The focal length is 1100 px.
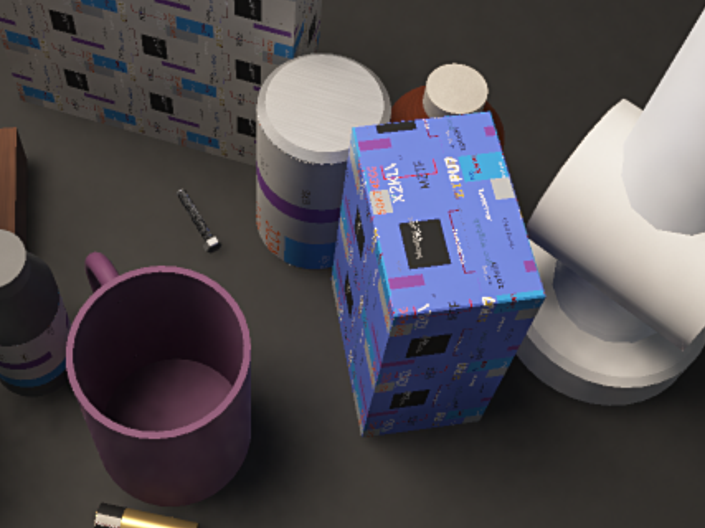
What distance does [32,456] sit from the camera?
566mm

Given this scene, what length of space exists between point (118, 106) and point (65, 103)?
1.50 inches

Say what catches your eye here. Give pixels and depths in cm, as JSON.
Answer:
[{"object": "box", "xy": [430, 271], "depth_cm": 45.6}, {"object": "bolt", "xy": [198, 221], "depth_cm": 62.7}]

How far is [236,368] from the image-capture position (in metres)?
0.55

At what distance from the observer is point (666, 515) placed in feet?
1.91

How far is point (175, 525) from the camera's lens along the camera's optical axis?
543mm

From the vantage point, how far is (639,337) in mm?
580

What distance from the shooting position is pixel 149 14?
55.0 centimetres

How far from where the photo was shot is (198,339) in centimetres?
56.2

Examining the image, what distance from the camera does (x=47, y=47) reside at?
1.975 ft

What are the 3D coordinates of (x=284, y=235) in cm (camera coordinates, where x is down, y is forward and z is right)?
(-1.6, 59.4, -3.7)

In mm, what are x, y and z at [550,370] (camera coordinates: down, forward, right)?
(55, 588, 103)
